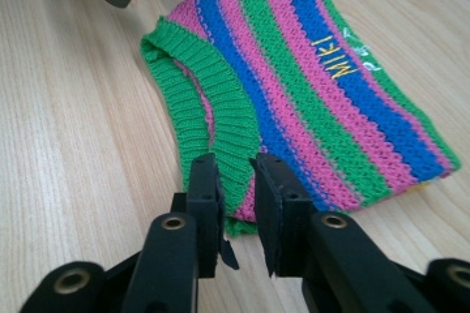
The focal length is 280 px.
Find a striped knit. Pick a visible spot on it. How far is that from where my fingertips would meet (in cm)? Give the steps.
Where the fingertips would meet: at (234, 178), depth: about 11.2 cm
Striped knit: at (277, 86), depth: about 15.7 cm
Ahead = object depth - fingertip depth = 15.7 - 11.2 = 4.5 cm
Right of the fingertips: about 2.7 cm
Down from the fingertips: about -4.7 cm
Distance = sqrt(ahead^2 + right^2 + down^2) = sqrt(4.5^2 + 2.7^2 + (-4.7)^2) = 7.0 cm
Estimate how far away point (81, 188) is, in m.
0.14
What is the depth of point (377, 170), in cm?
13.4
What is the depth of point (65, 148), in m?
0.15
